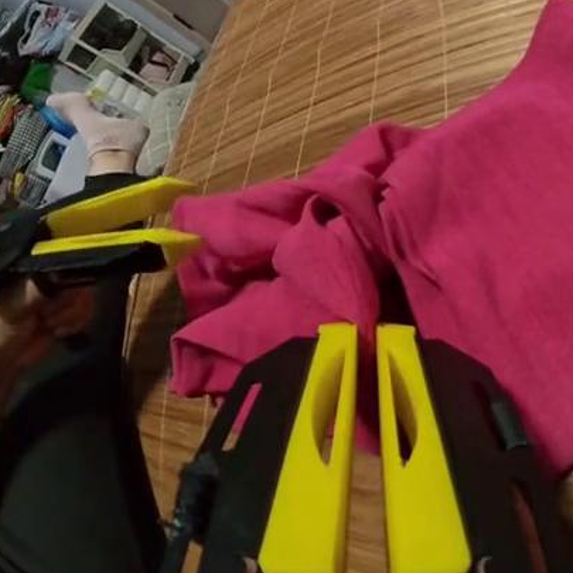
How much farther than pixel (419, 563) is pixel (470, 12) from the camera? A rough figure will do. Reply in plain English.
The camera's distance to pixel (470, 12) is greater than its distance to pixel (419, 563) by 22 cm.
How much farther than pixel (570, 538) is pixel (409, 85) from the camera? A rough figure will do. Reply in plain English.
The camera's distance to pixel (409, 85) is greater than its distance to pixel (570, 538) by 16 cm.
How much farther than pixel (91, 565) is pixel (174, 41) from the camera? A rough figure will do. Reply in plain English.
The camera's distance to pixel (174, 41) is greater than its distance to pixel (91, 565) by 219 cm.
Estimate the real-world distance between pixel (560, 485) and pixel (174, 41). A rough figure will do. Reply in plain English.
From pixel (560, 485) to pixel (174, 41) it is 309 cm.
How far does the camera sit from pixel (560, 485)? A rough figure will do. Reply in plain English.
The distance between the lens and pixel (560, 485) is 14 cm.
